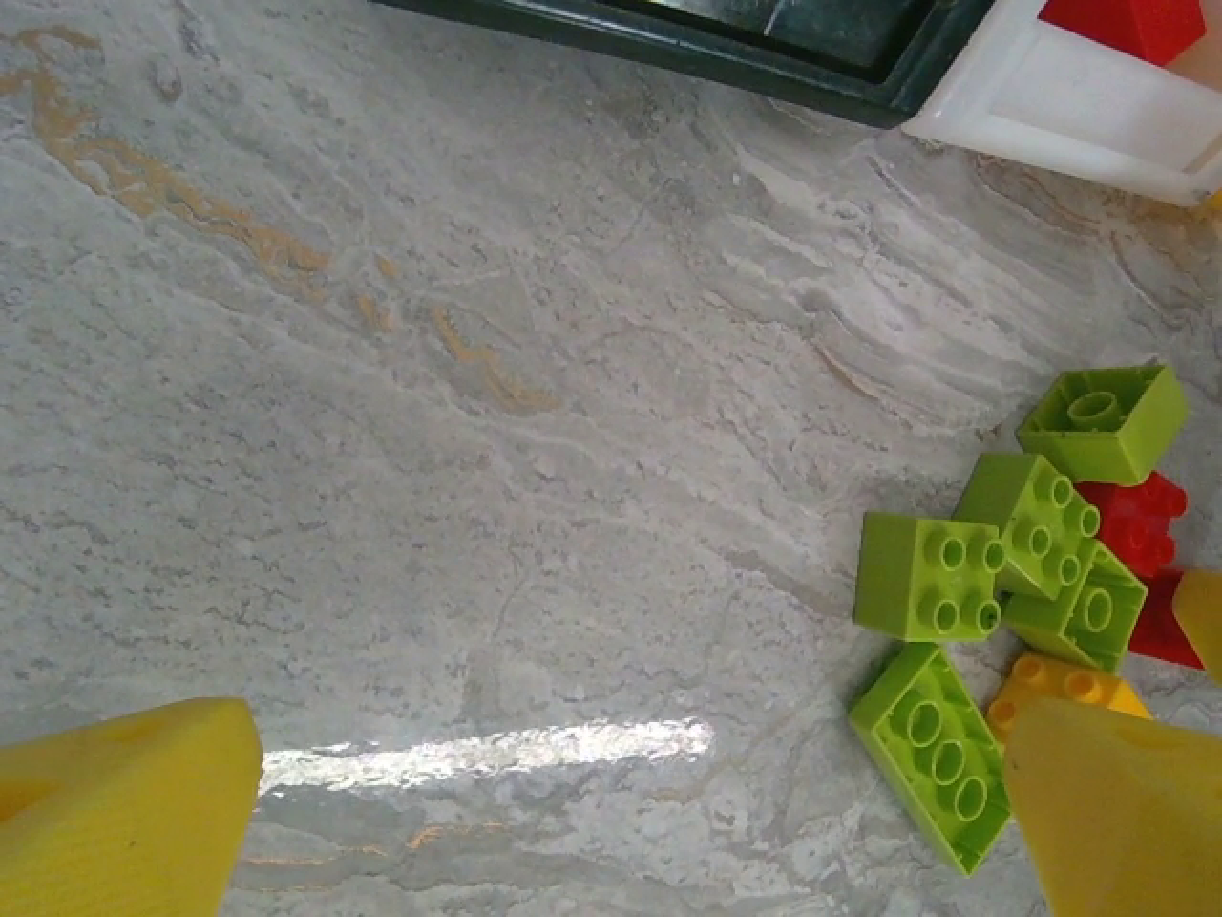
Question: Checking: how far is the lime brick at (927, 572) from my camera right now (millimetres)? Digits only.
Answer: 191

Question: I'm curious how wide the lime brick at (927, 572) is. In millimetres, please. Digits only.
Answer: 37

